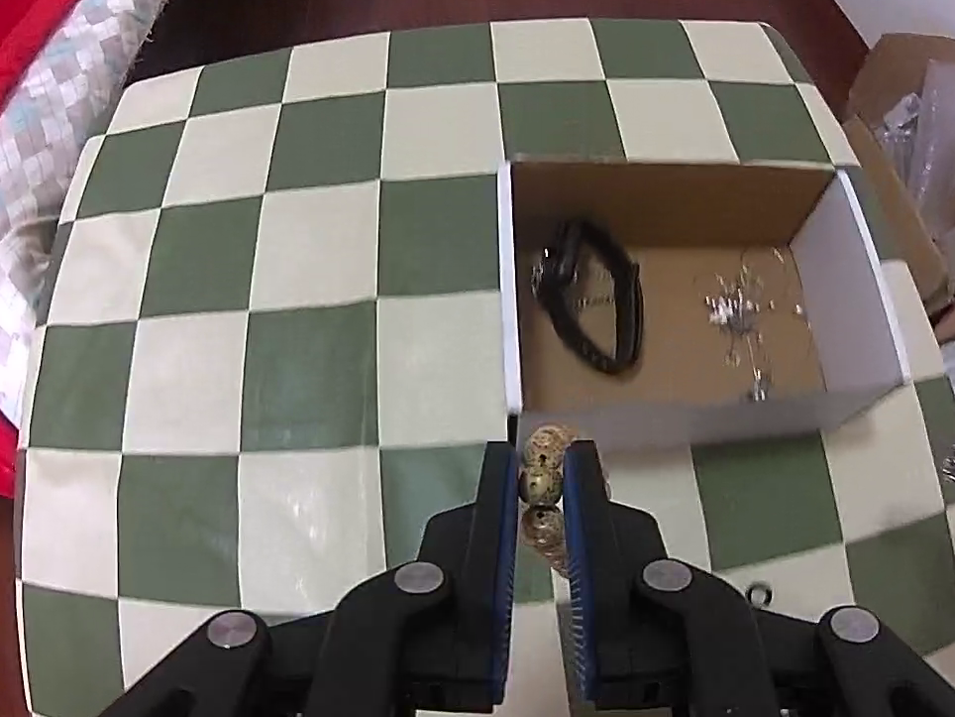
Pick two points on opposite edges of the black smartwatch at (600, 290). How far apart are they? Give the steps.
Actual span ≈ 5.7 cm
Opposite edges: (557, 335), (631, 260)
Span in the image = √((631 - 557)² + (335 - 260)²) = 105 px
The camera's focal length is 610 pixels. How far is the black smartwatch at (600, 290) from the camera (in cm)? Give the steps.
Depth = focal length · actual span / span in the image = 610 · 5.7 / 105 = 33.1 cm
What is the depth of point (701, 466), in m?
0.29
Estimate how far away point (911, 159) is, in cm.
81.2
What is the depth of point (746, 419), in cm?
25.9
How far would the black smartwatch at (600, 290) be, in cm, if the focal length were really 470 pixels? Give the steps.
Depth = focal length · actual span / span in the image = 470 · 5.7 / 105 = 25.5 cm
